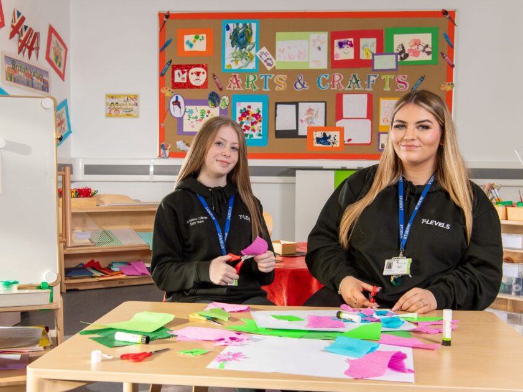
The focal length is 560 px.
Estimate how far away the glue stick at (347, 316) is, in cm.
125.6
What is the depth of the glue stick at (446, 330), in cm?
109.3
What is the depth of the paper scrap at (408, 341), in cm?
109.8
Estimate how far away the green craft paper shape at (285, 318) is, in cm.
126.0
